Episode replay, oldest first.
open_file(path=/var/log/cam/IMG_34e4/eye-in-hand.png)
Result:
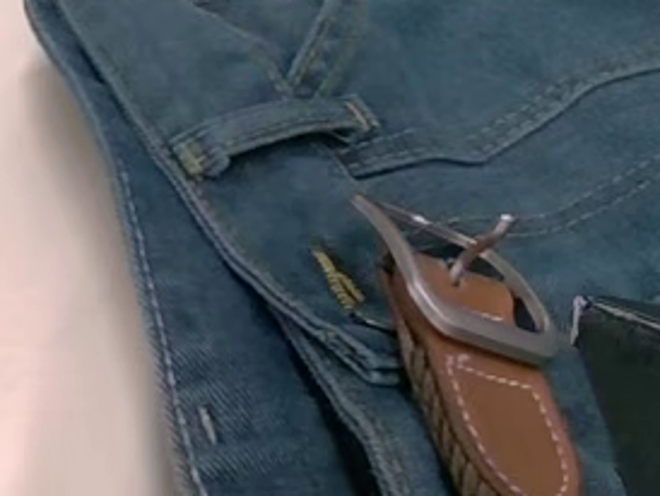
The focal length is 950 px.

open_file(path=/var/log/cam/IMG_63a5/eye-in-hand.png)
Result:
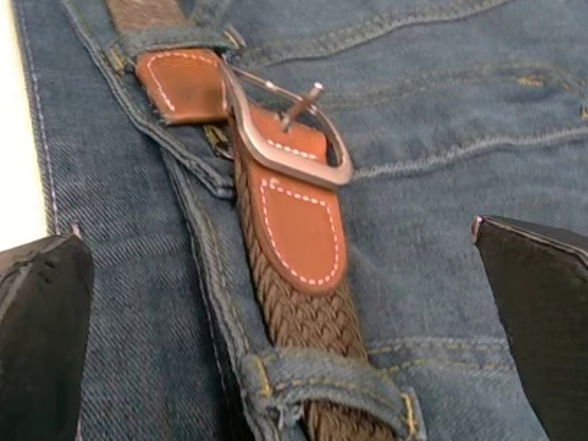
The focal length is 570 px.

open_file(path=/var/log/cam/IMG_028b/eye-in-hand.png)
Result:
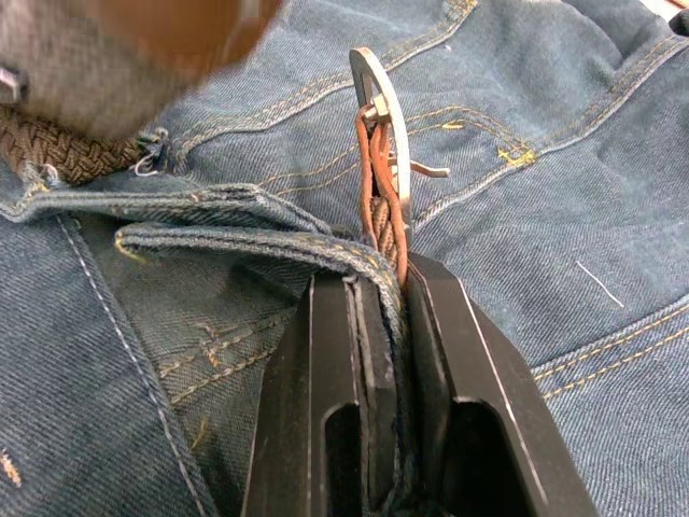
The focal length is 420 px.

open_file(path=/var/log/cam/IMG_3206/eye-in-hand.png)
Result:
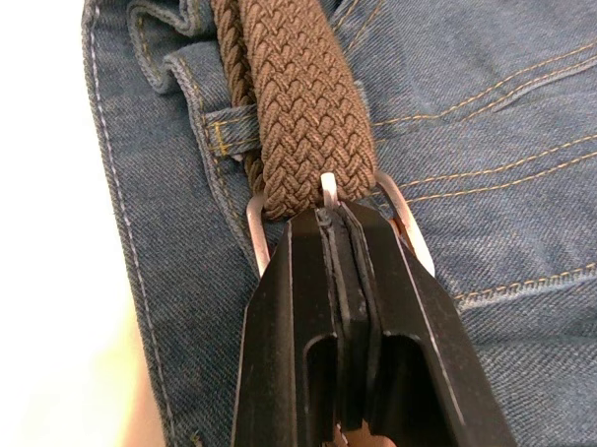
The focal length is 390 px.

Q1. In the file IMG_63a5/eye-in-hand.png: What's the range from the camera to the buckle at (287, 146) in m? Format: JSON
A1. {"estimate_m": 0.155}

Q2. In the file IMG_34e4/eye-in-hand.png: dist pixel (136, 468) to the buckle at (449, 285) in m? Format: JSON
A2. {"estimate_m": 0.079}

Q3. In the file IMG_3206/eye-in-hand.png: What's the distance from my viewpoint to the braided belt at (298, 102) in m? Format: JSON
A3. {"estimate_m": 0.097}

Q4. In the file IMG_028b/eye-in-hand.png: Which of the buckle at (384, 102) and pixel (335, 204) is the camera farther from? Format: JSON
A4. {"estimate": "pixel (335, 204)"}

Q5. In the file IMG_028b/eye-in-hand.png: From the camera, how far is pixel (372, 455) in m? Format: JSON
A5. {"estimate_m": 0.062}

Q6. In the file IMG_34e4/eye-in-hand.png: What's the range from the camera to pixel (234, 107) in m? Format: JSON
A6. {"estimate_m": 0.253}

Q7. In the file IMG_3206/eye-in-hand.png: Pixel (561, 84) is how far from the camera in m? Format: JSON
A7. {"estimate_m": 0.152}

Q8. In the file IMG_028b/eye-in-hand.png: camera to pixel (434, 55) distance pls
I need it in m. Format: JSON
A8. {"estimate_m": 0.220}

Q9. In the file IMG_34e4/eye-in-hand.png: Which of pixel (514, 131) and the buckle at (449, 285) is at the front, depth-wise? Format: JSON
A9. {"estimate": "buckle at (449, 285)"}

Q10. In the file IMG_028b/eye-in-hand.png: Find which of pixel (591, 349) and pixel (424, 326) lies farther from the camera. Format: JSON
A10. {"estimate": "pixel (591, 349)"}

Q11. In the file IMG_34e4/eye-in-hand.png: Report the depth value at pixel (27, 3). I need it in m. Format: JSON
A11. {"estimate_m": 0.282}

